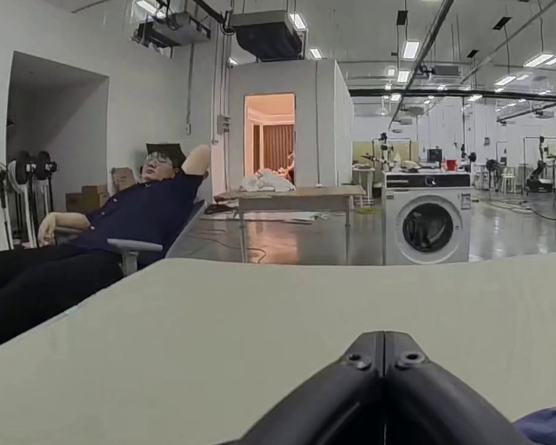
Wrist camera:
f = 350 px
Q: Please tell me the depth of the spot at pixel (281, 64) as seen from the camera.
A: About 23 ft from the camera.
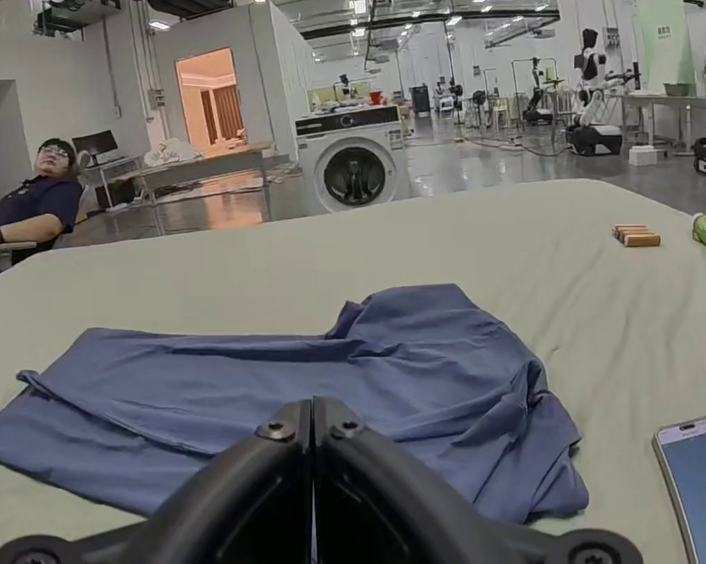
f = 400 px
Q: Please tell me the depth of the spot at pixel (65, 177) as seen from the camera.
A: About 5 ft from the camera.
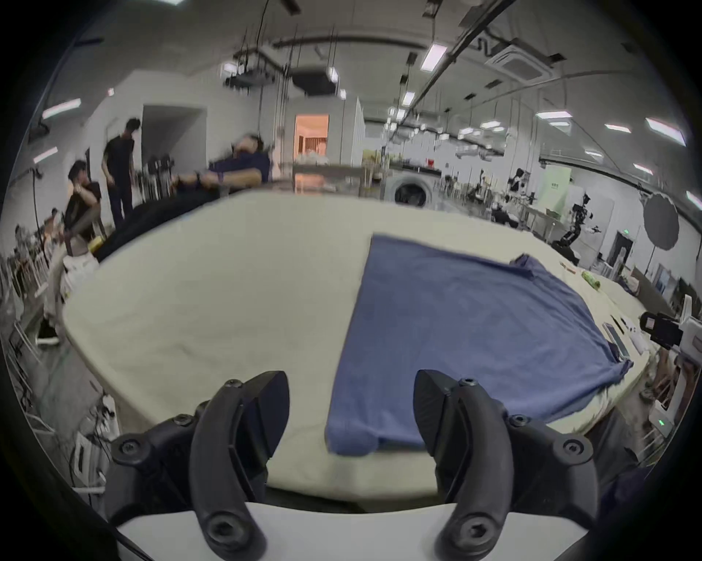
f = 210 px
Q: Please tell me the depth of the spot at pixel (304, 229) as seen from the camera.
A: About 2 ft from the camera.
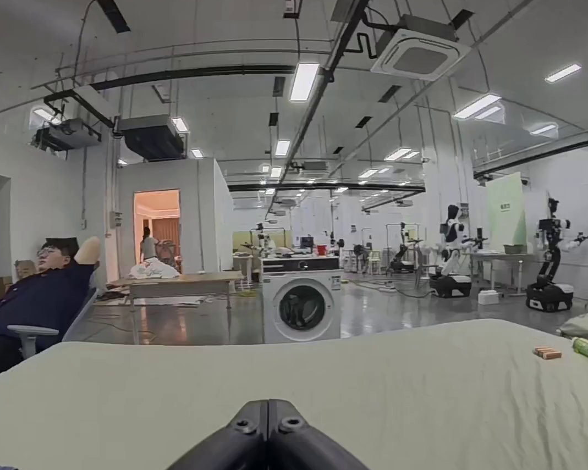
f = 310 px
Q: Please tell me the depth of the spot at pixel (161, 405) as seen from the camera.
A: About 2 ft from the camera.
